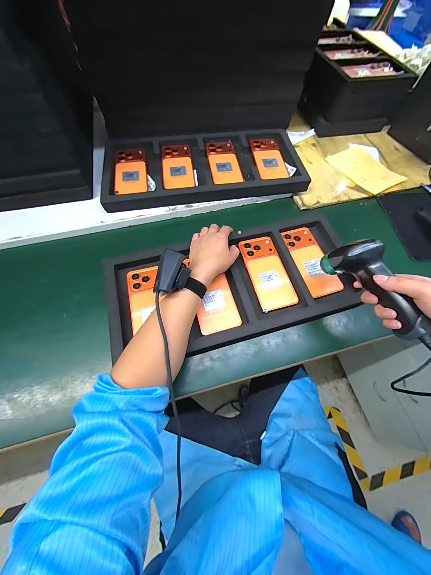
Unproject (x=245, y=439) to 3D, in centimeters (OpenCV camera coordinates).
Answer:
(6.8, 33.9, 47.9)

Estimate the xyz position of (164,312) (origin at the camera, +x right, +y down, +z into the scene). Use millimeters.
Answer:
(-77, 38, 325)

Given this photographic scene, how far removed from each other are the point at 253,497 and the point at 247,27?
37.37 inches

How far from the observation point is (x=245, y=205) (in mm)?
529

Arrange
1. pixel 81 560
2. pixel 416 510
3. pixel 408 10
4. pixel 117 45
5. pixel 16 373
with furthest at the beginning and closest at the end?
pixel 408 10 > pixel 416 510 > pixel 16 373 > pixel 117 45 > pixel 81 560

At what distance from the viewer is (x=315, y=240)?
0.479 m

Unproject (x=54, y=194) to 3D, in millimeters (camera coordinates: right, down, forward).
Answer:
(-371, -216, 494)

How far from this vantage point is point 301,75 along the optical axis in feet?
1.697

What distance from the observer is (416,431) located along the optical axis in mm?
737

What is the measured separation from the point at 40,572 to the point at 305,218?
61.9 centimetres

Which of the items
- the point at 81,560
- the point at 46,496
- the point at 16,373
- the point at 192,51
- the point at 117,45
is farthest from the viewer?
the point at 16,373

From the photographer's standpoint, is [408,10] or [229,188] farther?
[408,10]

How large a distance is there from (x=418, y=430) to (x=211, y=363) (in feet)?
2.820

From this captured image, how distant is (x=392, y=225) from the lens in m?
0.524

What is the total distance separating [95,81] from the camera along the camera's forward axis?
466 millimetres

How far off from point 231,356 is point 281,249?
245mm

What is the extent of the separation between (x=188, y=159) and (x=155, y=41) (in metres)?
0.248

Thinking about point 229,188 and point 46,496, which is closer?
point 46,496

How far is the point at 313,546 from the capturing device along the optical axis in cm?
22.6

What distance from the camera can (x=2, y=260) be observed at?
49.8cm

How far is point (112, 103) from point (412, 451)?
1689mm

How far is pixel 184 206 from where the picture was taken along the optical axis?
503 millimetres

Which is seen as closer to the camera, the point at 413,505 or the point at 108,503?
the point at 108,503
